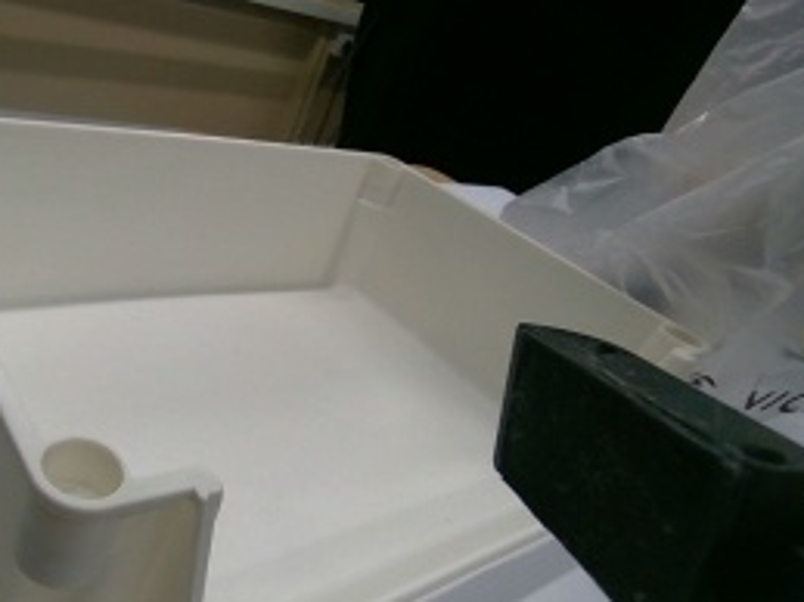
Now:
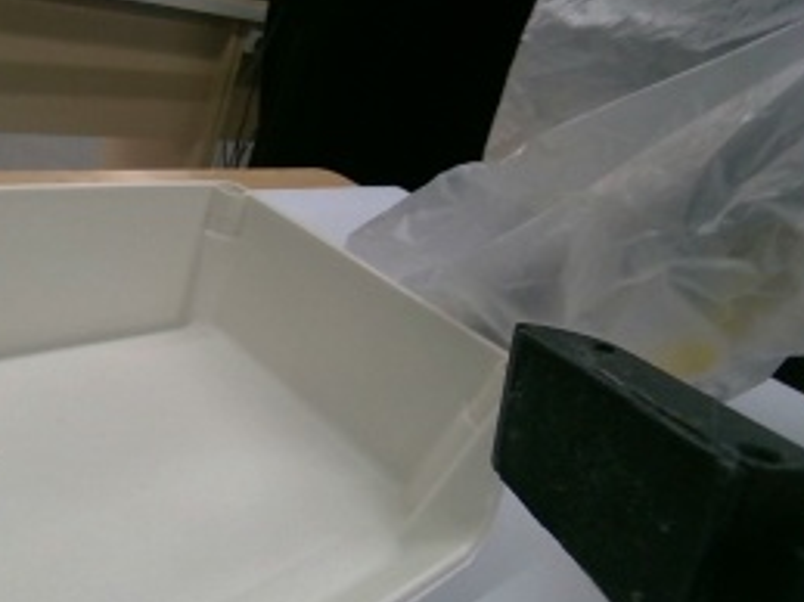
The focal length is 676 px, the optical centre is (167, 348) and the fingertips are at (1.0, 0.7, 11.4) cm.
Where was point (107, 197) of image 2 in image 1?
[270, 156]
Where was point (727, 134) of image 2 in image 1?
out of view
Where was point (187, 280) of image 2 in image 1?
[336, 244]
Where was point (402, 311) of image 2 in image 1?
[558, 279]
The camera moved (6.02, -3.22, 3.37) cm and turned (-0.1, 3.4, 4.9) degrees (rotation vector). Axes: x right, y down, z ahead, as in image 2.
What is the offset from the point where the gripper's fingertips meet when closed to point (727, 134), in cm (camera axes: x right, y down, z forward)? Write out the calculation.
Match in image 1: out of view, so can't triangulate
Estimated depth ≈ 22.0 cm
Right of the camera ≈ 18.4 cm
Down from the camera ≈ -7.0 cm
Offset = (right, down, depth) - fingertips = (18.4, -7.0, 22.0) - (1.0, 0.7, 11.4) = (17.4, -7.7, 10.6) cm
Between the fingers? no
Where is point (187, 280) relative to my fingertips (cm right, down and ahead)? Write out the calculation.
Match in image 1: (336, 244)
Lens distortion: small
Without the rotation = (336, 244) rotated by (0.1, -3.4, -4.9) degrees = (285, 232)
Disparity in x = 285 - 187 = 98 px
Pixels from centre = 285 - 167 = 118 px
Depth = (focal length · move right - pixels from centre · move ahead) / disparity = (676 · 6.02 - 118 · 3.37) / 98 = (4069.52 - 397.66) / 98 = 3671.86 / 98 = 37.5 cm
Right of the camera = (x - centre x) · depth / focal length = (187 - 167) · 37.5 / 676 = 1.1 cm
Down from the camera = (y - centre y) · depth / focal length = (280 - 348) · 37.5 / 676 = -3.8 cm
Offset = (right, down, depth) - fingertips = (1.1, -3.8, 37.5) - (1.0, 0.7, 11.4) = (0.1, -4.5, 26.1) cm
Between the fingers? no
